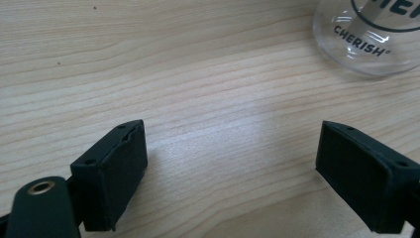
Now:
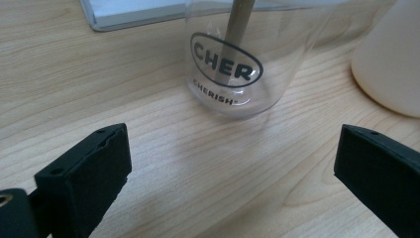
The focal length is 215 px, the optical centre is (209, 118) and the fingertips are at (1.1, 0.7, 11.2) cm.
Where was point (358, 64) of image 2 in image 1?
out of view
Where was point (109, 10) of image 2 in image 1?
out of view
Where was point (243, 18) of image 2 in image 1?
out of view
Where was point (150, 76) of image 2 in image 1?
[268, 28]
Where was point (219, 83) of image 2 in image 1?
[380, 27]
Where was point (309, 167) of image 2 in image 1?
out of view
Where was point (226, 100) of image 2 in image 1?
[375, 50]
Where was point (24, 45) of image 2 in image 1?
out of view
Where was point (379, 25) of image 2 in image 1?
out of view
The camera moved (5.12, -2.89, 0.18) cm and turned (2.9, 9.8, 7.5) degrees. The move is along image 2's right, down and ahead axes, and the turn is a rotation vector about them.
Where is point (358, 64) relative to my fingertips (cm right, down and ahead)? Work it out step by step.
Match in image 1: out of view, so can't triangulate
Estimated depth ≈ 18.0 cm
Right of the camera = (x - centre x) · depth / focal length = (358 - 209) · 18.0 / 215 = 12.5 cm
Down from the camera = (y - centre y) · depth / focal length = (64 - 118) · 18.0 / 215 = -4.5 cm
From the fingertips = (right, down, depth) - fingertips = (12.5, -4.5, 18.0) - (1.1, 0.7, 11.2) = (11.4, -5.2, 6.8) cm
Would the fingertips close on that exact spot? no
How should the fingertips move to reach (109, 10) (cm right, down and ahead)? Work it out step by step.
Match in image 1: out of view, so can't triangulate
Estimated depth ≈ 17.3 cm
Right of the camera = (x - centre x) · depth / focal length = (109 - 209) · 17.3 / 215 = -8.0 cm
Down from the camera = (y - centre y) · depth / focal length = (10 - 118) · 17.3 / 215 = -8.7 cm
From the fingertips = (right, down, depth) - fingertips = (-8.0, -8.7, 17.3) - (1.1, 0.7, 11.2) = (-9.1, -9.4, 6.1) cm
Would the fingertips close on that exact spot? no
